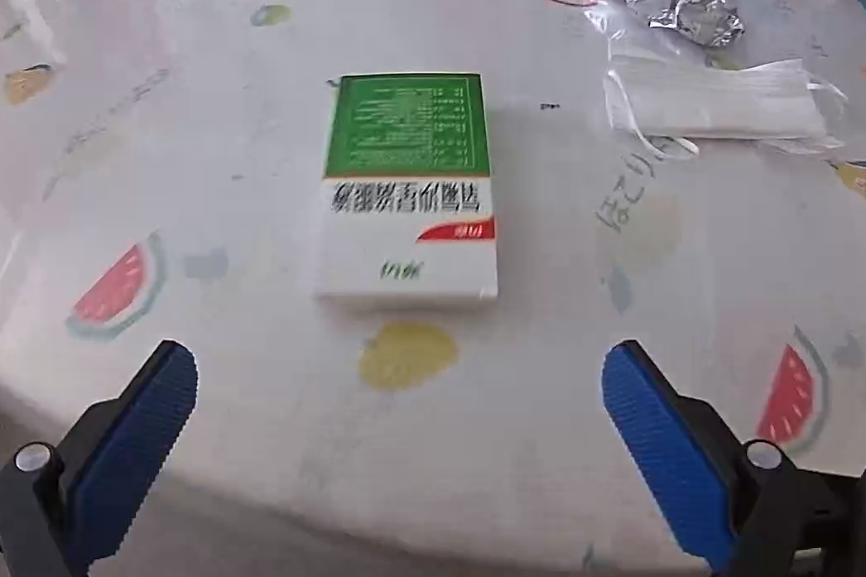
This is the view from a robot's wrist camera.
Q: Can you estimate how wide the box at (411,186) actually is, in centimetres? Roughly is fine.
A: Approximately 7 centimetres
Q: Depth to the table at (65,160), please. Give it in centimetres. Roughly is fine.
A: Approximately 25 centimetres
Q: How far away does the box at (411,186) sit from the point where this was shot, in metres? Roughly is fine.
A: Approximately 0.20 metres
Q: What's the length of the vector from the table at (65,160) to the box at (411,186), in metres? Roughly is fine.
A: Approximately 0.21 metres
